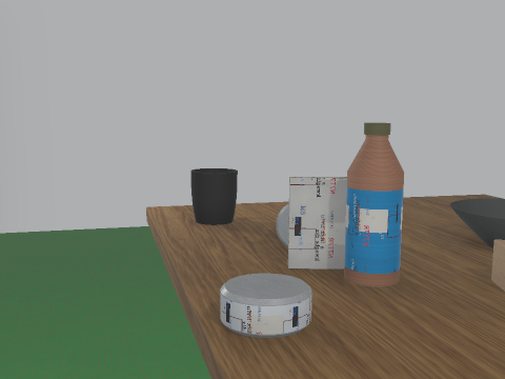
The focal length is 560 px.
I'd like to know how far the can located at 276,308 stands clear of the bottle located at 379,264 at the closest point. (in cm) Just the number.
11.3
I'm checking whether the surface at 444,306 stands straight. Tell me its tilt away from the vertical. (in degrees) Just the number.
90
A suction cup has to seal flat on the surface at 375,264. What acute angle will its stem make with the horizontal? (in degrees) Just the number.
0
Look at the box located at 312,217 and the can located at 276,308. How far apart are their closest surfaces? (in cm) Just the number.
13.4
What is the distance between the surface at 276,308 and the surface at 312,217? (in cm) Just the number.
22.5
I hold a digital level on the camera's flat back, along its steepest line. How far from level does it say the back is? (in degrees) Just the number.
82
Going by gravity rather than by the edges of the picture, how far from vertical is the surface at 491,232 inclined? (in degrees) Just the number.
45
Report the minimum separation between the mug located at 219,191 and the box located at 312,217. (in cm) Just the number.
26.5
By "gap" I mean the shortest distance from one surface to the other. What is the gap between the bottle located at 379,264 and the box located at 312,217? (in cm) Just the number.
0.6
